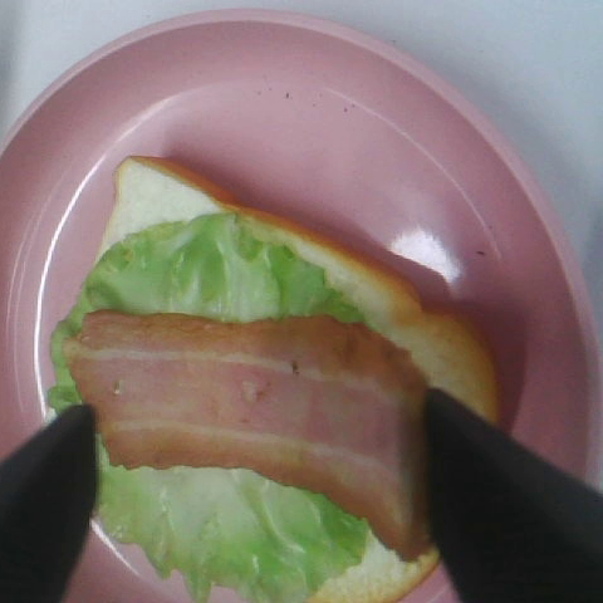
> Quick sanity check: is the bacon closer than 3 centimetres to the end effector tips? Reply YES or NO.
YES.
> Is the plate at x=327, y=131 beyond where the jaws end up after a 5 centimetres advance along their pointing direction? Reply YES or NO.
YES.
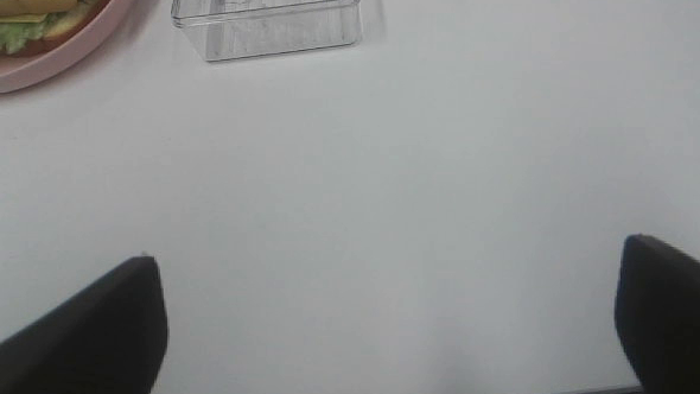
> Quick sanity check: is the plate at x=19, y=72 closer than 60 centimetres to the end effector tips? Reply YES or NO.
YES.
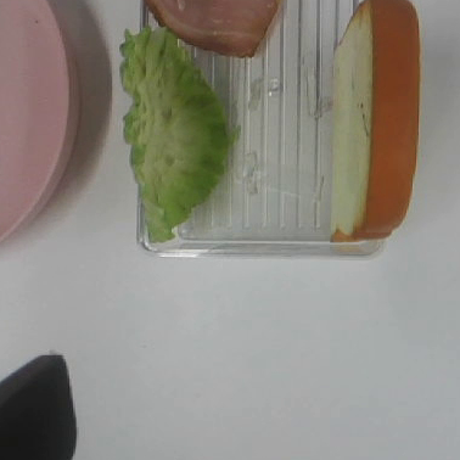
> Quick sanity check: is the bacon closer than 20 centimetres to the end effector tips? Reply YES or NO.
NO.
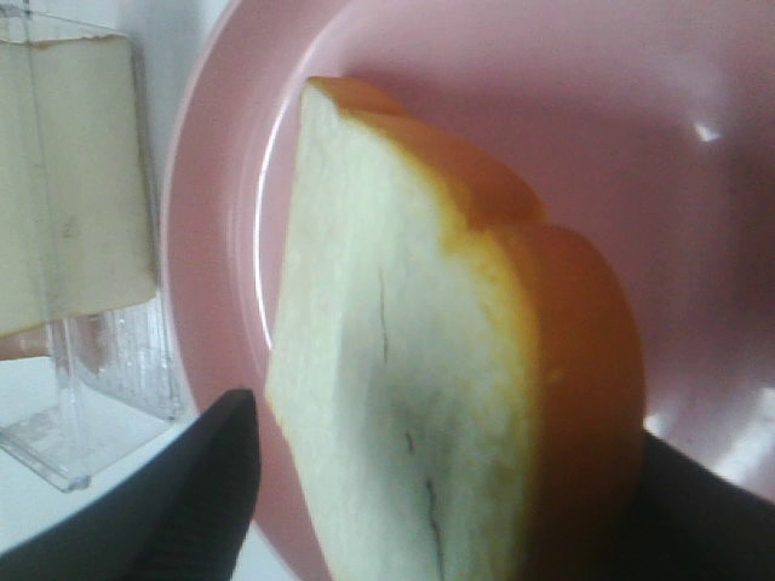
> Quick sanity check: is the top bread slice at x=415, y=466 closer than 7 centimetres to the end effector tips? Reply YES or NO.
YES.
